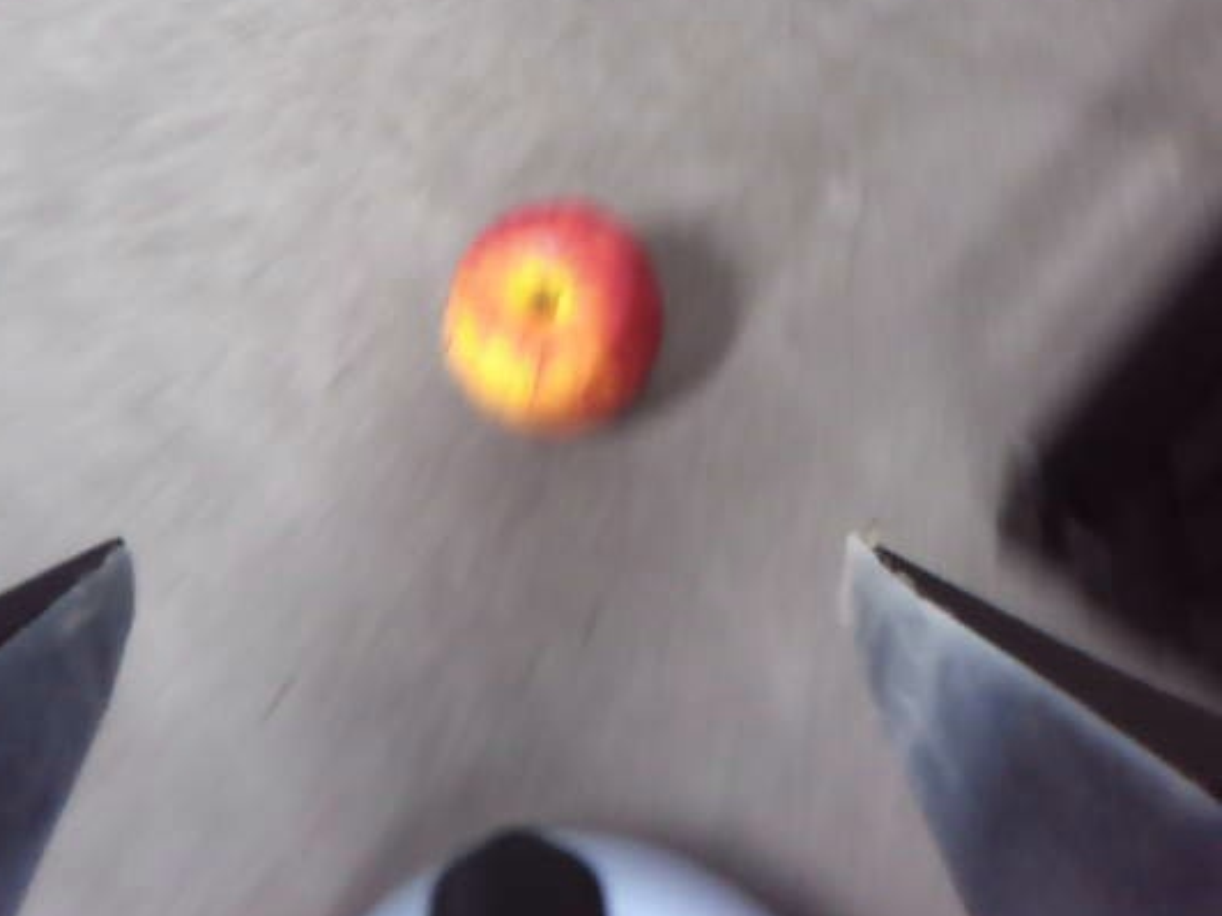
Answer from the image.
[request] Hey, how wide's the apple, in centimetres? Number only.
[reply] 7.1
